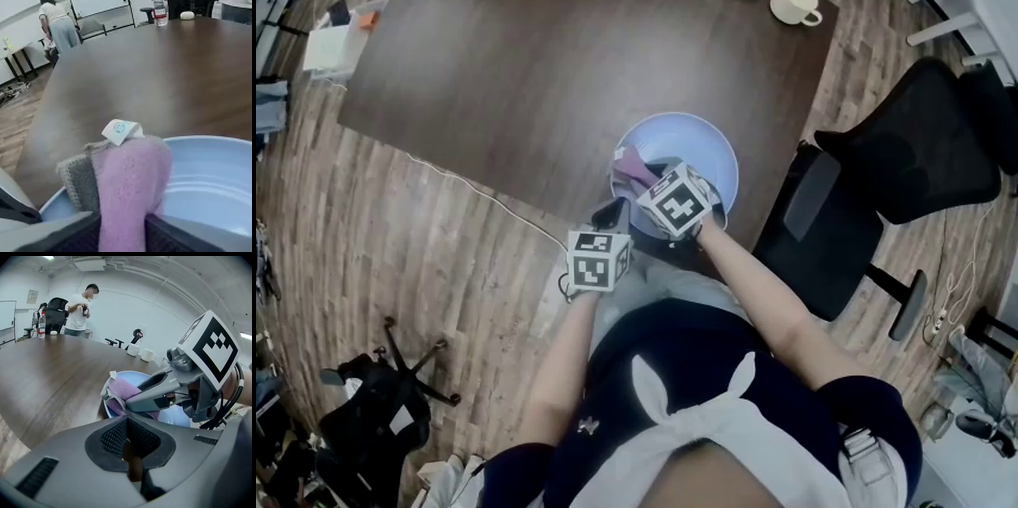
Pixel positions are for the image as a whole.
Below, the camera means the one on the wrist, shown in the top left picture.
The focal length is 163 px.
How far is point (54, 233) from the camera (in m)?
0.069
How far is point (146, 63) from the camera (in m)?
0.375
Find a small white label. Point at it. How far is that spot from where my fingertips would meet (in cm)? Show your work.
Where the fingertips would meet: pixel (107, 210), depth ≈ 10.7 cm
Small white label: pixel (120, 129), depth ≈ 12.1 cm
Forward = object depth - fingertip depth = 12.1 - 10.7 = 1.4 cm
Right of the fingertips ≈ 0.9 cm
Down from the fingertips ≈ -5.6 cm
Total distance = √(forward² + right² + down²) = √(1.4² + 0.9² + (-5.6)²) = 5.8 cm
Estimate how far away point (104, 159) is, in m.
0.120
